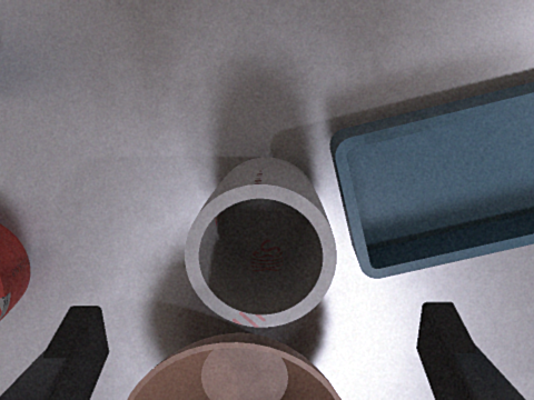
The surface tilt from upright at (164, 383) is 27°.
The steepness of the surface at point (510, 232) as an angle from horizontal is 89°.
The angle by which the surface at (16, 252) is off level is 86°.
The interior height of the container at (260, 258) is 5 centimetres.
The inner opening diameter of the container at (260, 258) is 4 centimetres.
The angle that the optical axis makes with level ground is 75°.
